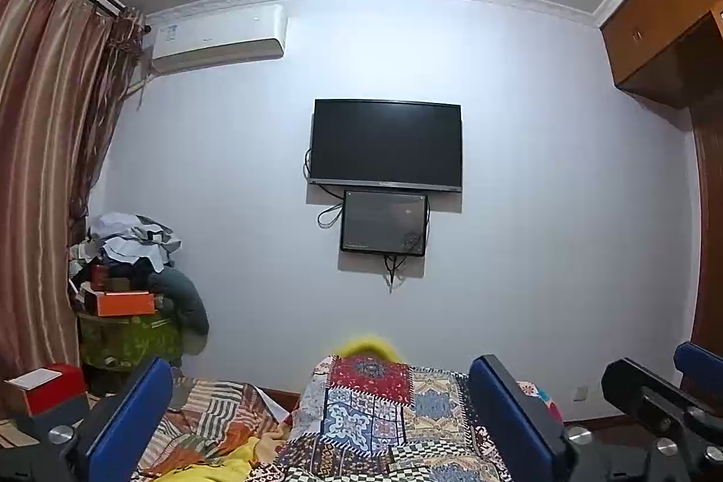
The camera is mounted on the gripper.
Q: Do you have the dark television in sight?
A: yes
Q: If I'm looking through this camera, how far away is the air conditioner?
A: 5.6 ft
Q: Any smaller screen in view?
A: yes
